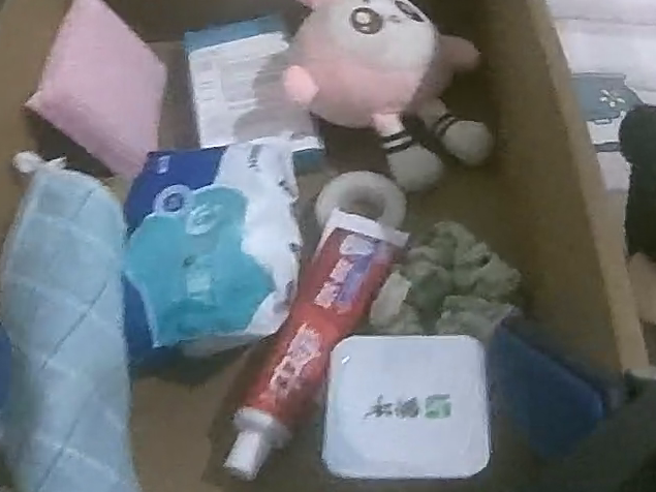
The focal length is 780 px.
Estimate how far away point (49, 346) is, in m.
0.32
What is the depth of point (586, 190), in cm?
27.3
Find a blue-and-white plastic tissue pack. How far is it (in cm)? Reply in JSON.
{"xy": [213, 259], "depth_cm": 34.6}
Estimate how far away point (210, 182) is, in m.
0.39
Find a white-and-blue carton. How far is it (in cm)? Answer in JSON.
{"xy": [233, 84], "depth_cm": 47.4}
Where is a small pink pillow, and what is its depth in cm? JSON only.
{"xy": [104, 84], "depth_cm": 44.0}
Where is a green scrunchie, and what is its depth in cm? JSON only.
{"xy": [450, 270], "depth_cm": 35.8}
